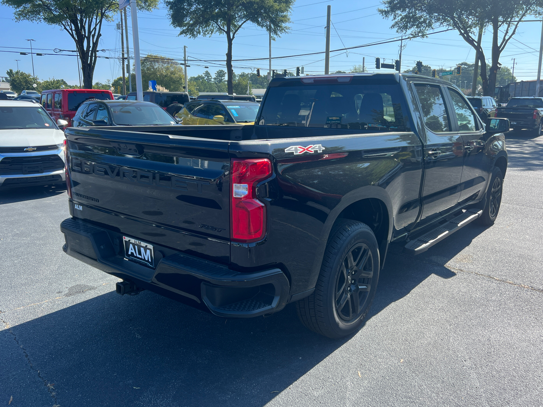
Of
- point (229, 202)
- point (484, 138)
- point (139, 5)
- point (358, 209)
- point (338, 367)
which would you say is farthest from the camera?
point (139, 5)

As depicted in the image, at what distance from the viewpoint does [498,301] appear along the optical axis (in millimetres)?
3783

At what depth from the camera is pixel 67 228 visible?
328cm

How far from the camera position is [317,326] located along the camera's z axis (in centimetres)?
292

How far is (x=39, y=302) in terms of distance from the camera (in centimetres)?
372

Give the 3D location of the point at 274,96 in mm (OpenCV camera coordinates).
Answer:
(32, -1173, 4621)

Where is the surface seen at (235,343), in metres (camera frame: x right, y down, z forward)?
(-0.26, 1.04, 3.12)

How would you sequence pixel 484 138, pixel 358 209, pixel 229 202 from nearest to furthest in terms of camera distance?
pixel 229 202, pixel 358 209, pixel 484 138

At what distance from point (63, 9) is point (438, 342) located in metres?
29.1

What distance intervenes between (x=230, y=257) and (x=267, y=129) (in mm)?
2548

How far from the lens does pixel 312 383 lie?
2.66 metres

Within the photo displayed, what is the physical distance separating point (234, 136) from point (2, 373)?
3.06 metres

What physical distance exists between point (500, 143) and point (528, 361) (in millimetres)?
3644

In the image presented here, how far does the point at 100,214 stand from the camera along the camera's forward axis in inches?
123

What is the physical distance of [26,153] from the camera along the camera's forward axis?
25.5 ft

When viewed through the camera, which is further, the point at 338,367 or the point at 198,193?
the point at 338,367

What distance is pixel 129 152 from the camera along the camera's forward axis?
2744 mm

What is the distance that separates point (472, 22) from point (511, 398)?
27.4 metres

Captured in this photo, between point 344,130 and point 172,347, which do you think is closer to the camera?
point 172,347

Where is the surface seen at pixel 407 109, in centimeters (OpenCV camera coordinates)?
(120, -83, 374)

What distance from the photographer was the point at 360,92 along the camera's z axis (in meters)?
3.97

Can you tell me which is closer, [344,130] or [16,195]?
[344,130]

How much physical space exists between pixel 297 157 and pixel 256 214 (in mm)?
437
